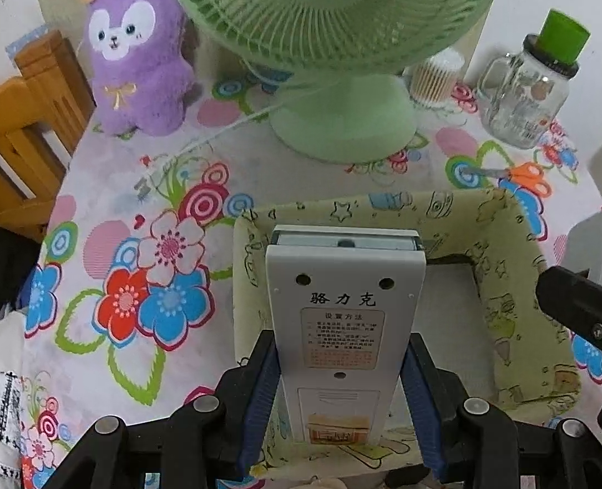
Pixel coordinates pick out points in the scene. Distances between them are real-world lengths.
The point at (56, 211) lies at a distance from the point at (520, 304) of about 18 inches.
The point at (303, 425) lies at a distance from the point at (150, 5) of about 15 inches.
The point at (242, 302) lies at a distance from the point at (342, 59) of about 7 inches.
